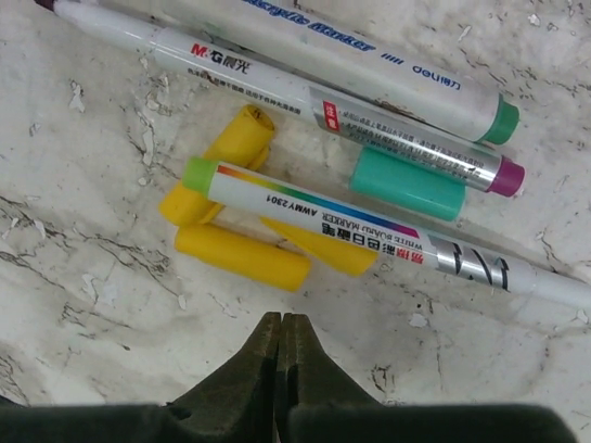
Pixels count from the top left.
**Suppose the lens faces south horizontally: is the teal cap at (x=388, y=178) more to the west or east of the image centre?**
West.

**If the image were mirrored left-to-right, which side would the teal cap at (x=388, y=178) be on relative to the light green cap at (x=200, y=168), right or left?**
Left.

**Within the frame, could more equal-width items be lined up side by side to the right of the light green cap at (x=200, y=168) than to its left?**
Yes.

